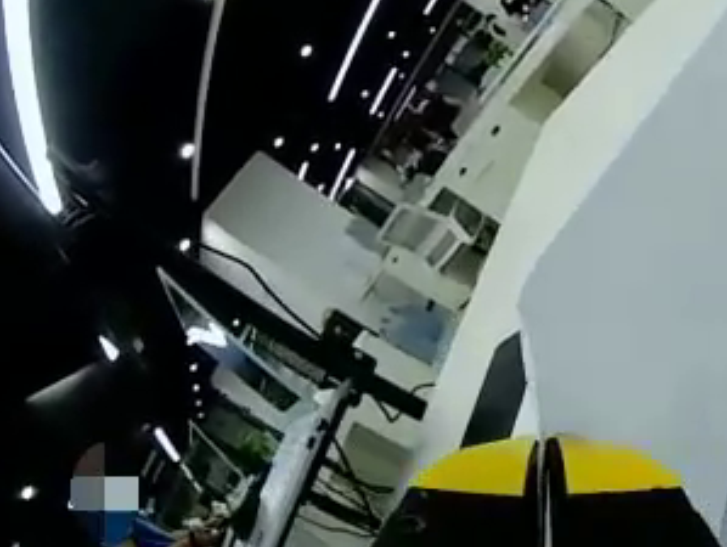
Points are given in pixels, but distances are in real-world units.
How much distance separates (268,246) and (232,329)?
13.740 feet

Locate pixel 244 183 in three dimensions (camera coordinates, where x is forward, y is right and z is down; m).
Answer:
(5.041, -1.228, -0.850)

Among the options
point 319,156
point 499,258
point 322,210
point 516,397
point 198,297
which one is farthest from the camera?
point 319,156

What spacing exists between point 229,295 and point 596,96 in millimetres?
672

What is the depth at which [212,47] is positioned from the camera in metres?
3.31

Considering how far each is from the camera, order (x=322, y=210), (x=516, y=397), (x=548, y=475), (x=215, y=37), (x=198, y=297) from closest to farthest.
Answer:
1. (x=548, y=475)
2. (x=516, y=397)
3. (x=198, y=297)
4. (x=215, y=37)
5. (x=322, y=210)

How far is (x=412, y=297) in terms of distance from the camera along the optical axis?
170.89 inches

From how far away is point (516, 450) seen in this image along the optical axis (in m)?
0.10

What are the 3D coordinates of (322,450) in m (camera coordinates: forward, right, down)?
(0.572, -0.057, 0.202)

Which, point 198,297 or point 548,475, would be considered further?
point 198,297

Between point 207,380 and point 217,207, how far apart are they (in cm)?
211.3

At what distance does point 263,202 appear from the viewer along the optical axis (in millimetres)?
4931

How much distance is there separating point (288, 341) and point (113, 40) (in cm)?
290.0

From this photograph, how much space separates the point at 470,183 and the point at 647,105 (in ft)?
7.92

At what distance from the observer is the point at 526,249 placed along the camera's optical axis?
66.2cm

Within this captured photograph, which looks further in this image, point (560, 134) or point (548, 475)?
point (560, 134)

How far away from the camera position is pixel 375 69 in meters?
5.45

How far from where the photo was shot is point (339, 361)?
0.75m

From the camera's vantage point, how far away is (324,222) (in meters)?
4.86

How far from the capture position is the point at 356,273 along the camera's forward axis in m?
4.59

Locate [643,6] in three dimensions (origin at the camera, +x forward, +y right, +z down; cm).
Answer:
(177.0, 115.2, -117.7)

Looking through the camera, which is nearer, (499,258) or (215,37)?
(499,258)

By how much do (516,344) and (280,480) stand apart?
35.9 centimetres
